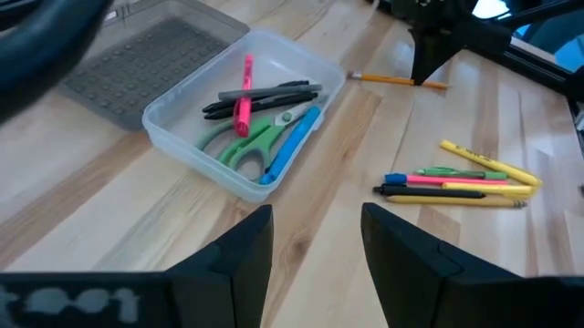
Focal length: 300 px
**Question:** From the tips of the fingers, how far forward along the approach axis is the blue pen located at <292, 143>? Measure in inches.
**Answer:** Looks like 7.5 in.

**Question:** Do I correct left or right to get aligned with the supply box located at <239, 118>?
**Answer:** Left for the supply box located at <239, 118>.

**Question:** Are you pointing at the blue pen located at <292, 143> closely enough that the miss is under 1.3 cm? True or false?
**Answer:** False.

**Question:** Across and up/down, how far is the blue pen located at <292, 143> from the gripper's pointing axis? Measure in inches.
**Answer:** Move 0.5 in to the left and 0.9 in down.

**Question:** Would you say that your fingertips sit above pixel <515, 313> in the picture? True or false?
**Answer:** True.

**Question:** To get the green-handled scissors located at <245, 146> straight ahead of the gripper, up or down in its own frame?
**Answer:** The gripper should go down.

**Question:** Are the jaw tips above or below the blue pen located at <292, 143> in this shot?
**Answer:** In the shot, the jaw tips are below the blue pen located at <292, 143>.

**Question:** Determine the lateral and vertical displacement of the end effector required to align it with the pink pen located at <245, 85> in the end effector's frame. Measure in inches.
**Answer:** To center the pink pen located at <245, 85> on the tool axis, the gripper moves 2.5 in to the left and 1.1 in up.

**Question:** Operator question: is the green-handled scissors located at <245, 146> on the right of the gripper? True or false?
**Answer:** False.

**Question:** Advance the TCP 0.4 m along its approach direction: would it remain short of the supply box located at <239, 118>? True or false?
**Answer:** False.

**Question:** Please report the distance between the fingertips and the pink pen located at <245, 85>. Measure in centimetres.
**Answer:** 25.5 cm in a straight line.

